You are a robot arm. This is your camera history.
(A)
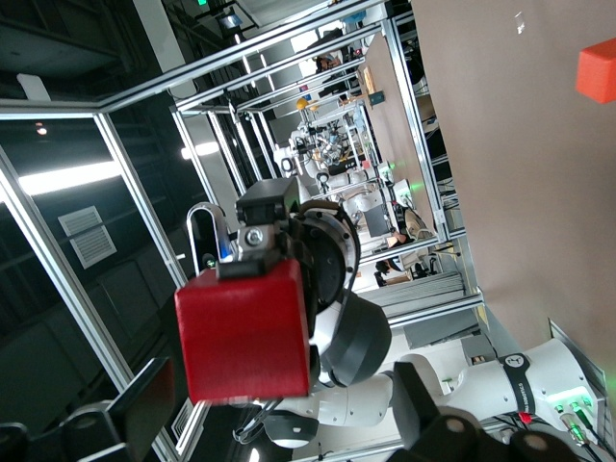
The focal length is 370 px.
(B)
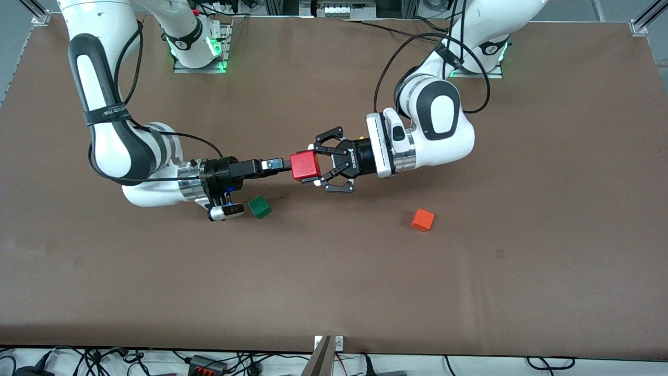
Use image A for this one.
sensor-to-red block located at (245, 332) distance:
4 in
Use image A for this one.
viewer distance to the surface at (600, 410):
29 in
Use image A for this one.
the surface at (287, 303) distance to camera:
4 in
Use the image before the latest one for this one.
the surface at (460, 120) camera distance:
43 in
